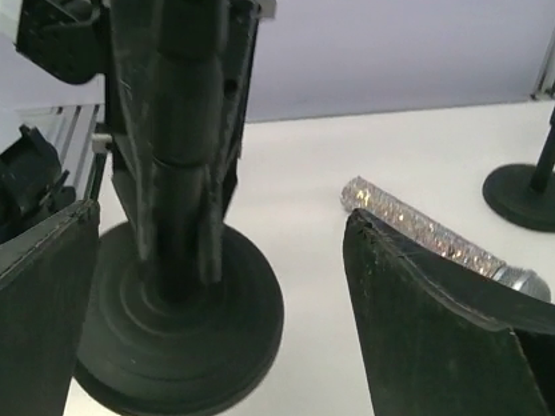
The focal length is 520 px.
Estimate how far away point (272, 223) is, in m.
0.609
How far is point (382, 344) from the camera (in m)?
0.111
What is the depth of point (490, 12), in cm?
78.1
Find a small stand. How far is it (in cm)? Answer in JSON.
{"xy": [536, 199], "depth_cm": 59.2}
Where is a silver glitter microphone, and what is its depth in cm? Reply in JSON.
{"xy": [362, 194], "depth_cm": 58.8}
